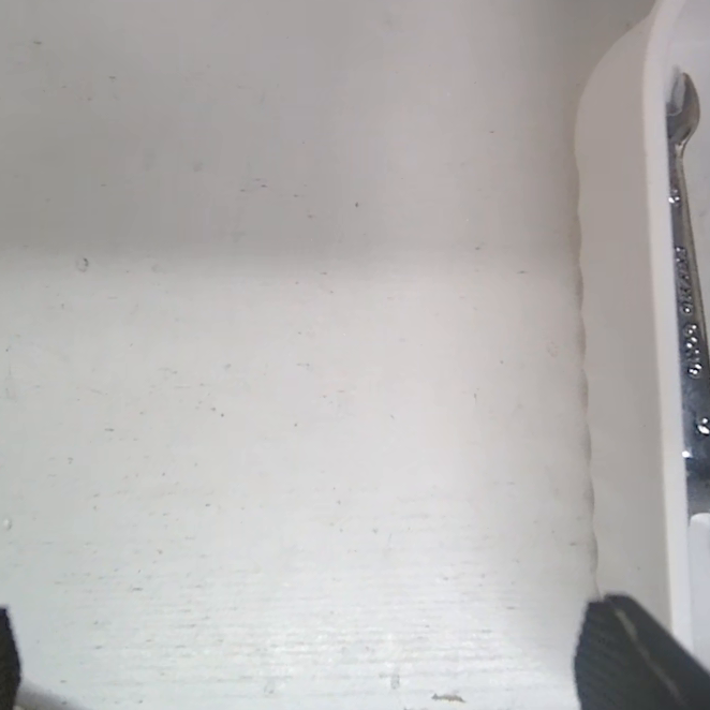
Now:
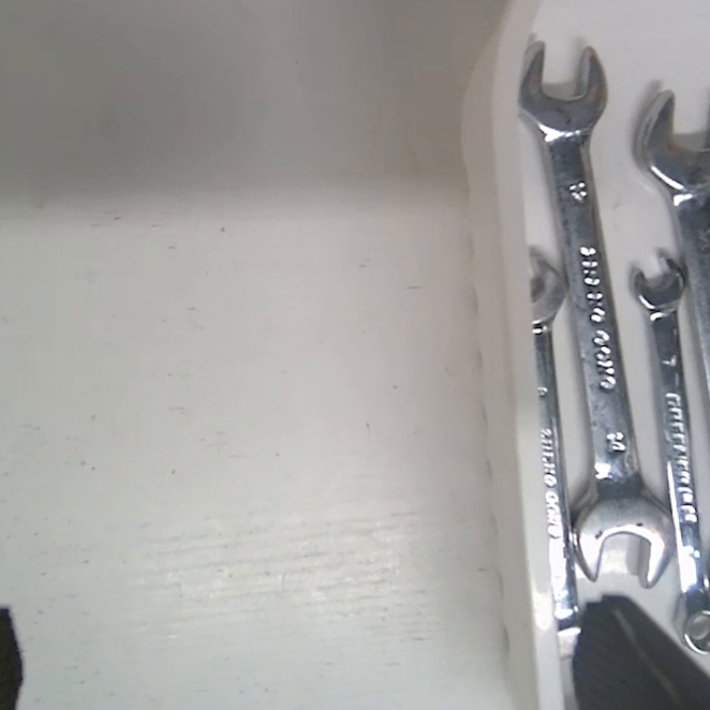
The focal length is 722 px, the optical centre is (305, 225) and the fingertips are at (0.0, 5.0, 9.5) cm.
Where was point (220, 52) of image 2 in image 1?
[365, 52]
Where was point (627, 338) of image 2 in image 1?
out of view
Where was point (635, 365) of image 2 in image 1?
out of view
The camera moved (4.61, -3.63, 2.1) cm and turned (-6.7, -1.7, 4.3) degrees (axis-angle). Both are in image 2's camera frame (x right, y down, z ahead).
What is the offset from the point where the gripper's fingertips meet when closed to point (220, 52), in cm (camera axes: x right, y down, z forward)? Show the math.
Match in image 1: (365, 52)
Lens distortion: small
Without the rotation = (365, 52) rotated by (6.7, 1.7, -4.3) degrees = (372, -46)
Shift in x = 372 − 220 = 152 px
Pixels from centre = 372 − 305 = 67 px
Depth = (focal length × move right − pixels from centre × move ahead) ÷ shift = (722 × 4.61 − 67 × 2.1) ÷ 152 = (3328.42 − 140.7) ÷ 152 = 3187.72 ÷ 152 = 21.0 cm
Right of the camera ≈ -2.5 cm
Down from the camera ≈ -4.7 cm
From the fingertips = (right, down, depth) − fingertips = (-2.5, -4.7, 21.0) − (0.0, 5.0, 9.5) = (-2.5, -9.7, 11.5) cm
Between the fingers? no
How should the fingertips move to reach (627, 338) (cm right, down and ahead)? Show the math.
Match in image 1: out of view, so can't triangulate
Estimated depth ≈ 21.6 cm
Right of the camera ≈ 9.7 cm
Down from the camera ≈ 3.2 cm
From the fingertips = (right, down, depth) − fingertips = (9.7, 3.2, 21.6) − (0.0, 5.0, 9.5) = (9.7, -1.8, 12.1) cm
Between the fingers? no
